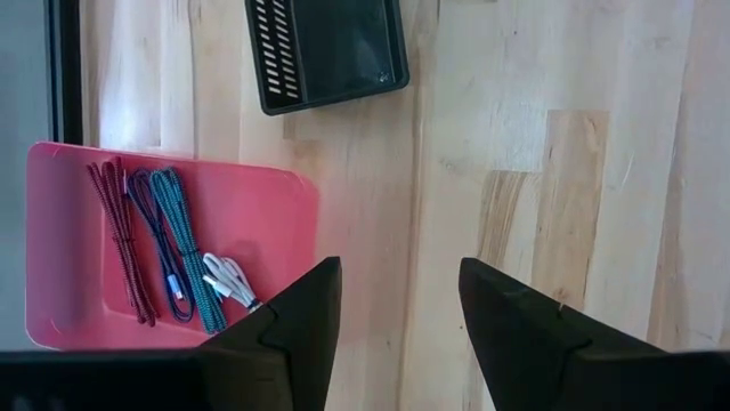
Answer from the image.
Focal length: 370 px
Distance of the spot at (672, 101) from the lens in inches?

10.4

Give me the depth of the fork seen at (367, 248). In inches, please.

Not in this picture.

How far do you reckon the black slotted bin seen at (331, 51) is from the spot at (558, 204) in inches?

8.8

